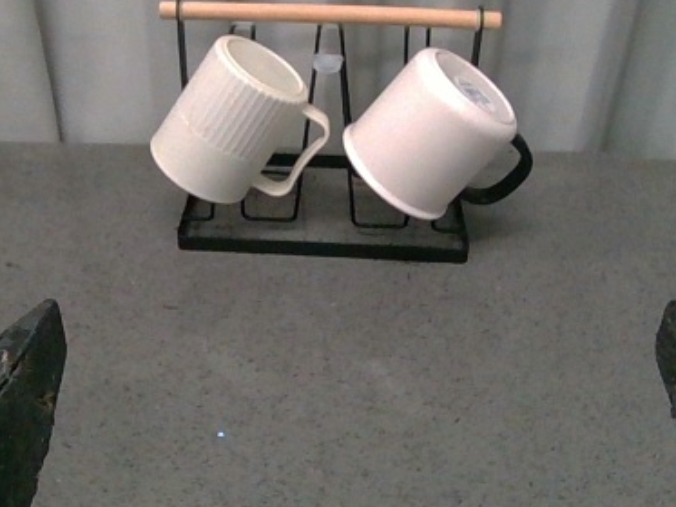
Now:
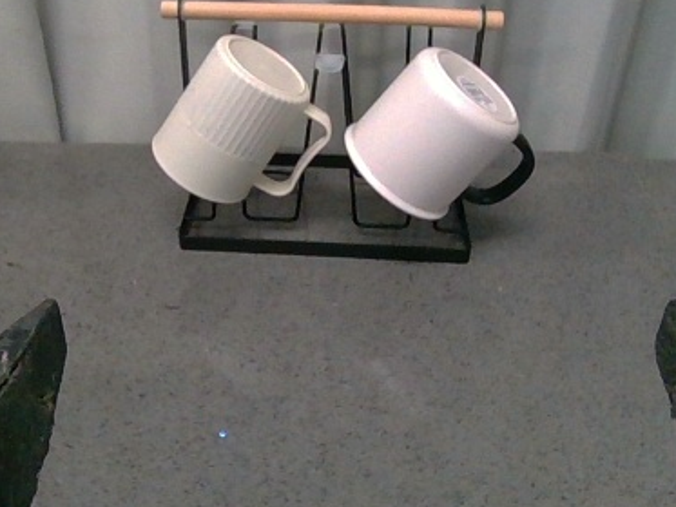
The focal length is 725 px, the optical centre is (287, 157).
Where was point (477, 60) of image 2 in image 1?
[475, 61]
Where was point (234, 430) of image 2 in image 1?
[233, 429]
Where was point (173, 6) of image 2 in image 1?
[171, 6]
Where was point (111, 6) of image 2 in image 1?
[109, 6]
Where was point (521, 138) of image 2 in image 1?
[518, 138]
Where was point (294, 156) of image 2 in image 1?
[292, 156]
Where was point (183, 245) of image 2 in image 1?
[182, 245]
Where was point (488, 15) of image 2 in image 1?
[486, 15]
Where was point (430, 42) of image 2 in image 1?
[428, 42]
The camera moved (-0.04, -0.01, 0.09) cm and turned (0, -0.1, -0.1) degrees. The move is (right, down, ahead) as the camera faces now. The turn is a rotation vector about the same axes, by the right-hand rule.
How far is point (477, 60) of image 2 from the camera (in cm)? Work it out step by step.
In image 1: (475, 61)
Lens distortion: small
With the camera's turn undone = (475, 61) rotated by (0, 0.1, 0.1) degrees = (477, 61)
Parallax in y = 61 - 60 = 1 px, too small to triangulate
Depth ≈ 53.9 cm
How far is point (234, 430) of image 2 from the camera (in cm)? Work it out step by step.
In image 1: (233, 429)
Lens distortion: small
With the camera's turn undone = (233, 429) rotated by (0, 0.1, 0.1) degrees = (234, 429)
Parallax in y = 429 - 430 = -1 px, too small to triangulate
Depth ≈ 42.1 cm
